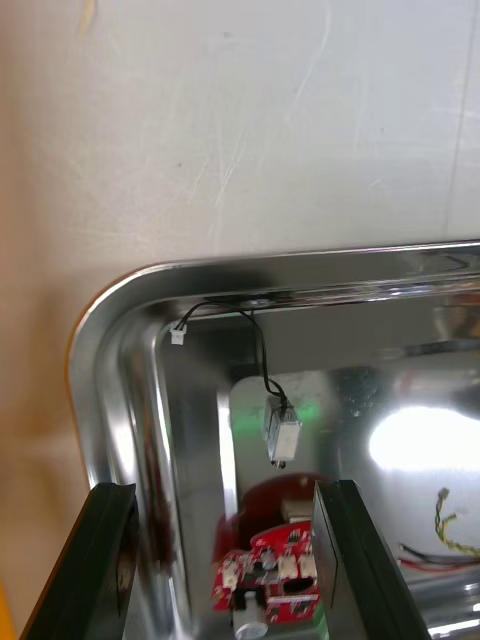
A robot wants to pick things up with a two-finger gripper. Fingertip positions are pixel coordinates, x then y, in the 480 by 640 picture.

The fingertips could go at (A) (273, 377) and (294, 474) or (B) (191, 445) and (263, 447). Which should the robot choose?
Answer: A

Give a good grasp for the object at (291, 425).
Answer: [[244, 431], [314, 430]]

